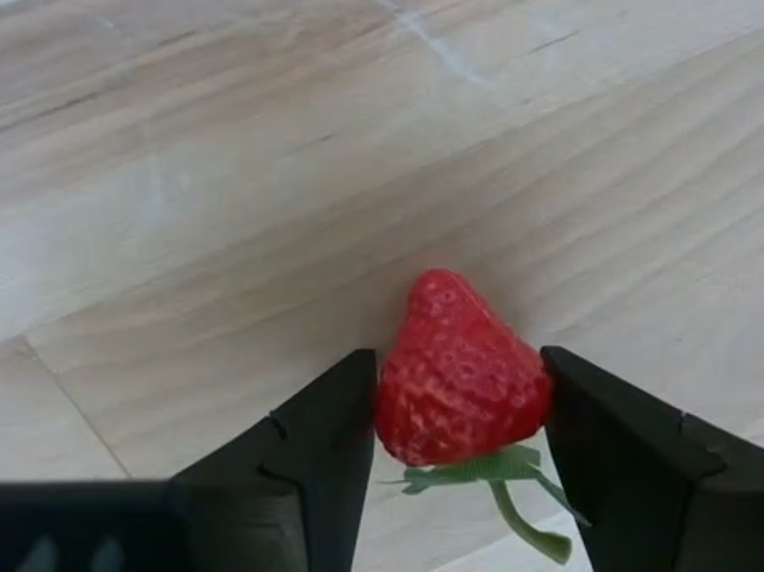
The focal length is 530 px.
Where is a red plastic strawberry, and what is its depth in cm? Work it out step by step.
Pixel: (458, 367)
Opposite edges: (385, 447), (508, 324)
Size in the image = sqrt((508 - 385)^2 + (447 - 324)^2) = 174 px
Real size: about 3.0 cm
Distance = focal length * real size / size in the image = 530 * 3.0 / 174 = 9.1 cm
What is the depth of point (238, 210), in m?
0.094
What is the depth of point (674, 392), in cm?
12.7
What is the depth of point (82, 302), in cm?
9.3
